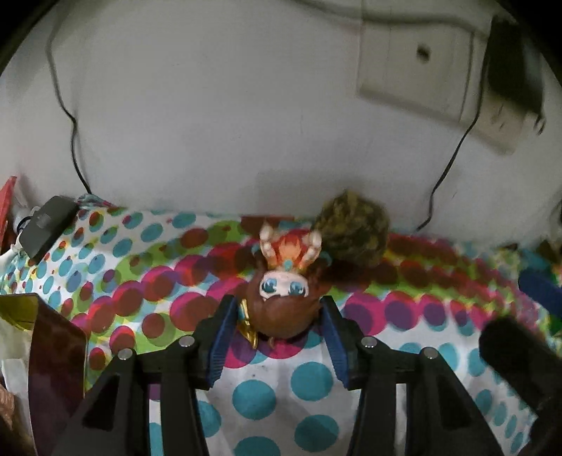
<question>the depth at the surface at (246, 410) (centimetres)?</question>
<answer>9.1</answer>
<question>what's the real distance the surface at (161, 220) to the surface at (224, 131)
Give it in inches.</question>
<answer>4.3</answer>
